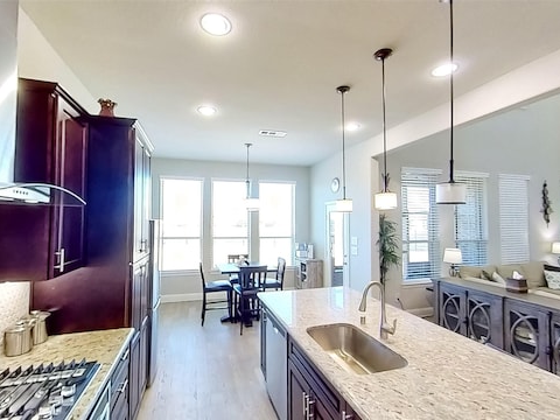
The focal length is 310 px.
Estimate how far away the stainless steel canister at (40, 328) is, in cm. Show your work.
Opposite edges: (38, 310), (41, 343)
True span ≈ 20.4 cm
Apparent span = √((41 - 38)² + (343 - 310)²) = 33 px
Distance from the camera = focal length · true span / apparent span = 310 · 20.4 / 33 = 191.6 cm
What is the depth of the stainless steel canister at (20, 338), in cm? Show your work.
Opposite edges: (18, 321), (18, 355)
True span ≈ 19.2 cm
Apparent span = 355 - 321 = 34 px
Distance from the camera = focal length · true span / apparent span = 310 · 19.2 / 34 = 175.1 cm
